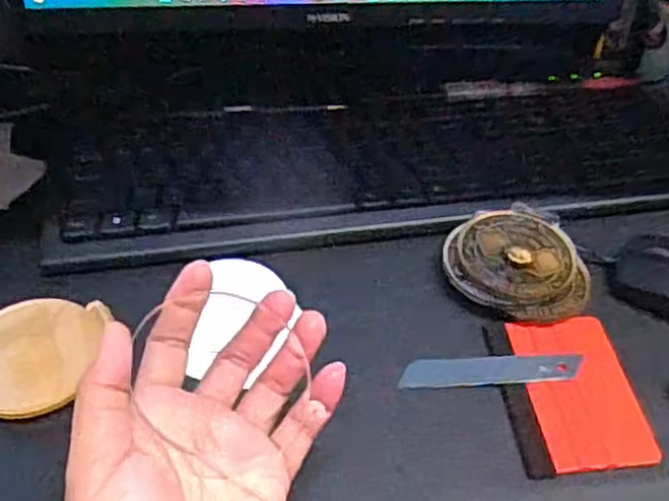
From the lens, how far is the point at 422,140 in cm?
52.5

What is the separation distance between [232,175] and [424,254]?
145mm

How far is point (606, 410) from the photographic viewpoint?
1.276 ft

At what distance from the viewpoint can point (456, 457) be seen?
378mm

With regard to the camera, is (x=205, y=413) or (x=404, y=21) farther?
(x=404, y=21)

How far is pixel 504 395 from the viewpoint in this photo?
0.401m

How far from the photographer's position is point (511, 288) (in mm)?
438

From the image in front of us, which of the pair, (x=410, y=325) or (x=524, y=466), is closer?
(x=524, y=466)

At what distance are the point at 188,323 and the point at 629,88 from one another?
0.429 m

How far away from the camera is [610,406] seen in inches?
15.40

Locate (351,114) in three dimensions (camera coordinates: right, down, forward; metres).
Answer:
(0.013, -0.101, 0.536)

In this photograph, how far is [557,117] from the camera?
55.4 cm

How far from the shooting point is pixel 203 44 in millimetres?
533

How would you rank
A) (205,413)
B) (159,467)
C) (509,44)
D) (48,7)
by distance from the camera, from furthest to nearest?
(509,44)
(48,7)
(205,413)
(159,467)

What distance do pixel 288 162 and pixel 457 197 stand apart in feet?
0.396

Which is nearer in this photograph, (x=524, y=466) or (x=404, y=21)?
(x=524, y=466)

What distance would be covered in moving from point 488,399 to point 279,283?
143 millimetres

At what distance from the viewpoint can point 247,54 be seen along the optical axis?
536mm

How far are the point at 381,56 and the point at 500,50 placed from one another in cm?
10.1

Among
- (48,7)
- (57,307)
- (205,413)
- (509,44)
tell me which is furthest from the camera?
(509,44)

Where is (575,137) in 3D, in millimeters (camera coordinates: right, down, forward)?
(182, -86, 541)

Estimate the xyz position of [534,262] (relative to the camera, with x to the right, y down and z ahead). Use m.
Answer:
(0.126, 0.007, 0.451)

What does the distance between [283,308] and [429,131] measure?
0.252 meters
